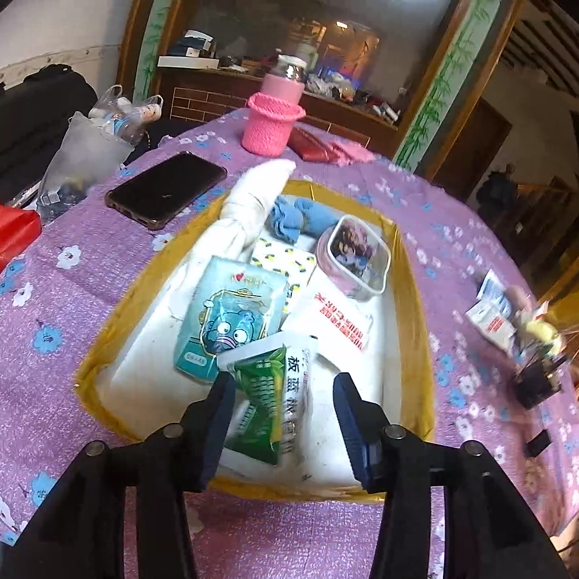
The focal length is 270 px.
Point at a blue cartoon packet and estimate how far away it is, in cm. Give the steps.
Pixel: (232, 322)
Opposite edges: (209, 381), (253, 265)
Span in the image = √((253 - 209)² + (381 - 265)²) = 124 px
Actual span ≈ 7.7 cm
Depth = focal length × actual span / span in the image = 270 × 7.7 / 124 = 16.8 cm
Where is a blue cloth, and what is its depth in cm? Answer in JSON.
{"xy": [298, 216], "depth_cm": 26.1}
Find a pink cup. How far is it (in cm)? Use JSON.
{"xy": [271, 120], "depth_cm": 36.2}
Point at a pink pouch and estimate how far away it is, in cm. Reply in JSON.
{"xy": [355, 254], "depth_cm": 25.2}
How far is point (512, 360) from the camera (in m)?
0.29
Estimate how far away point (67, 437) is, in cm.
10.6
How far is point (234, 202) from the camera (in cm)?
22.9
